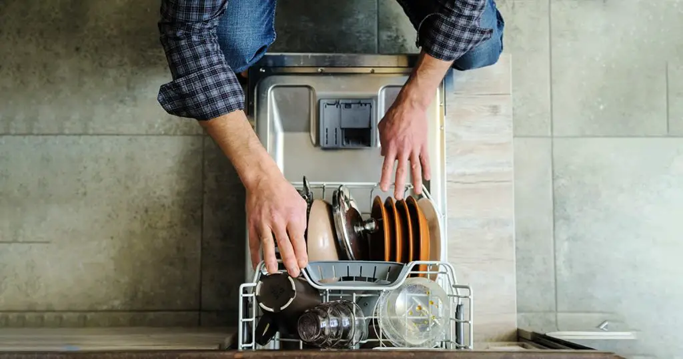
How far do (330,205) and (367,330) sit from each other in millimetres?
283

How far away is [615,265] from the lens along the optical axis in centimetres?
167

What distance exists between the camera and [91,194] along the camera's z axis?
1.64m

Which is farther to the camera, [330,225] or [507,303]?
[507,303]

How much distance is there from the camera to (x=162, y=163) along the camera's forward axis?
165cm

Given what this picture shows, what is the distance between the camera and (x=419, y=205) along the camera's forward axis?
1.25 m

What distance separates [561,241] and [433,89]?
0.69m

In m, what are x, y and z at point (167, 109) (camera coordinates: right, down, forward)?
(-0.31, -0.12, 1.09)

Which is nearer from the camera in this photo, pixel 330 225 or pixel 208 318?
pixel 330 225

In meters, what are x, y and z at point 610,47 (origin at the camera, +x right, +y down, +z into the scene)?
(0.75, -0.37, 1.73)

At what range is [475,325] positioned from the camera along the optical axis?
4.87ft

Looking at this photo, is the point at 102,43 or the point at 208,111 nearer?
the point at 208,111

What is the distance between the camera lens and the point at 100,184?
165 centimetres

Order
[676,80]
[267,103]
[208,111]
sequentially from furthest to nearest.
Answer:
[676,80], [267,103], [208,111]

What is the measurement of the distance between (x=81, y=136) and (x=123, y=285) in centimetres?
41

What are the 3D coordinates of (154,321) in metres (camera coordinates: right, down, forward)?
(-0.48, 0.37, 1.60)

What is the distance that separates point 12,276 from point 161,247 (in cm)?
39

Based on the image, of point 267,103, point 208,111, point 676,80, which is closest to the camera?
point 208,111

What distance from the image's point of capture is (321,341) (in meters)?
0.85

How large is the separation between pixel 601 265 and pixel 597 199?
18 centimetres

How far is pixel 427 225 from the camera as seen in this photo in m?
1.15

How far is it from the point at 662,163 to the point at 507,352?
1.16m

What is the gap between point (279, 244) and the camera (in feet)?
3.07
